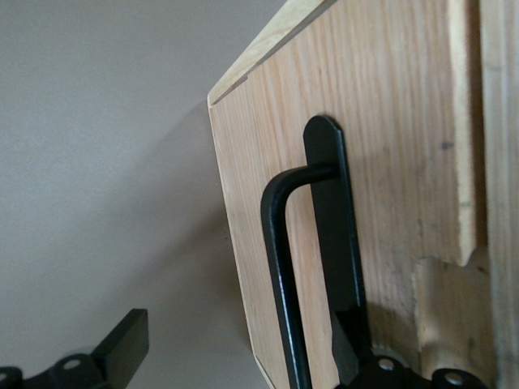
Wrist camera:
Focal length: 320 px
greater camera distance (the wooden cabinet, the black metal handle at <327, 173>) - The black metal handle
